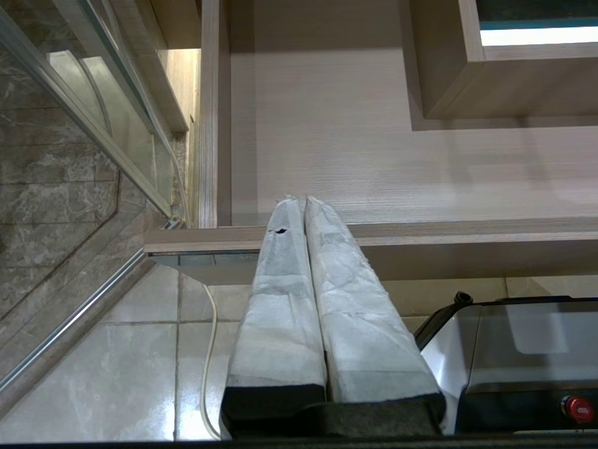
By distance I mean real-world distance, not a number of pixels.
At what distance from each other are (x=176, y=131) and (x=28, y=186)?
307 mm

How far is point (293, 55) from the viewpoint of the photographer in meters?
0.56

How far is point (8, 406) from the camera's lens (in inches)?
25.33

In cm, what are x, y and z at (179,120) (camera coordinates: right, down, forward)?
(-21.7, -18.9, 72.6)

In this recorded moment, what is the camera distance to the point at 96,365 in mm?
677

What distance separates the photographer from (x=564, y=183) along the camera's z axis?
0.53 meters

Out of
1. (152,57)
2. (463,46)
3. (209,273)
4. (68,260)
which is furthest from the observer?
(68,260)

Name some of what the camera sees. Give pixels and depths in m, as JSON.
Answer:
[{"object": "red button", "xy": [577, 408], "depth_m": 0.481}]

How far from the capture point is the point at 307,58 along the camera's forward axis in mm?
554

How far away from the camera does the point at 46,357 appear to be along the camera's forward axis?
25.66 inches

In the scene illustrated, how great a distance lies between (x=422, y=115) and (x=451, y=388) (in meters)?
0.34

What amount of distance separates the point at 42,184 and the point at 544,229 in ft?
2.66

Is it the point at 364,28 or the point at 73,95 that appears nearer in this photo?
the point at 73,95

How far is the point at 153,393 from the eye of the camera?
0.67 meters

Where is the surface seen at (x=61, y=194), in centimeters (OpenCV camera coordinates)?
(-45.5, -5.7, 74.7)

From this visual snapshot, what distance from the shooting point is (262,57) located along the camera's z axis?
0.55 meters

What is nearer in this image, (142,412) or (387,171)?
(387,171)

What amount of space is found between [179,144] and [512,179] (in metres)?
0.56
